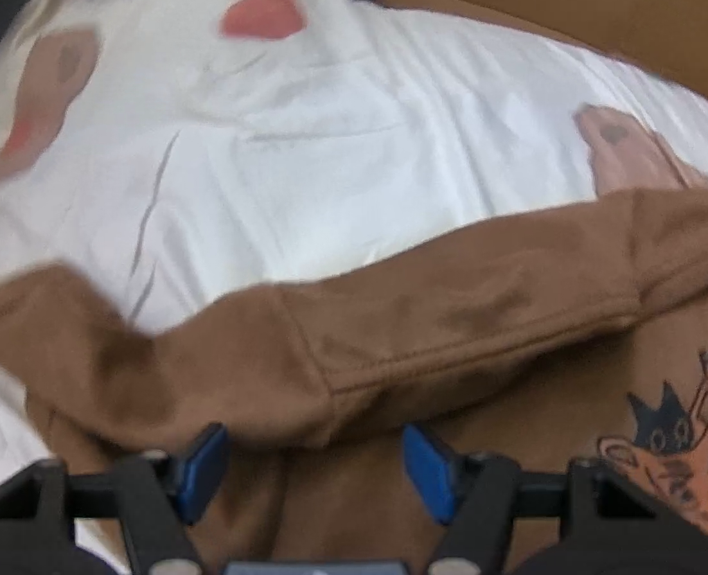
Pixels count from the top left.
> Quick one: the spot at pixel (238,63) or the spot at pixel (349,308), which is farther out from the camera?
the spot at pixel (238,63)
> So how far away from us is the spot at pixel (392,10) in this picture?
about 37.8 cm
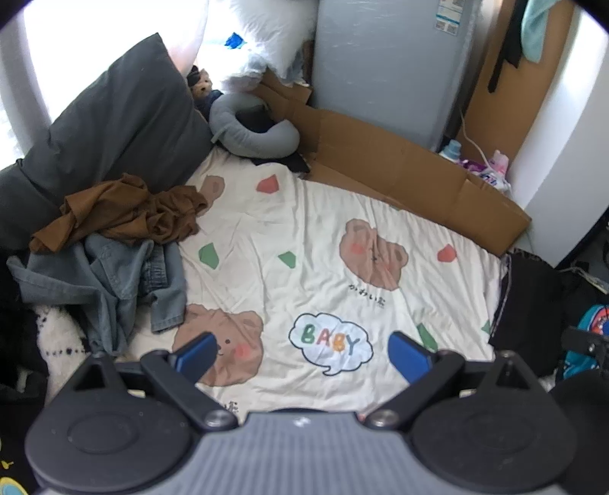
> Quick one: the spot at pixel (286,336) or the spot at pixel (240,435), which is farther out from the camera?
the spot at pixel (286,336)
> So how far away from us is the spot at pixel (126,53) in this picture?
about 45.2 cm
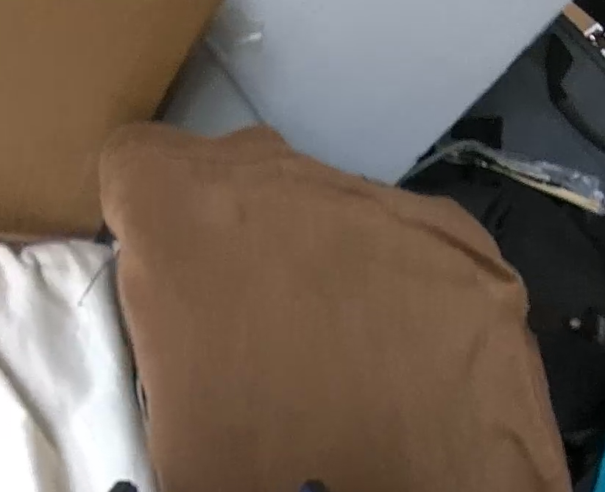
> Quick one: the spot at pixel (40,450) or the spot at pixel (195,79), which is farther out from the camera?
the spot at pixel (195,79)
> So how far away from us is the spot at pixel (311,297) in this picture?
about 21.8 cm
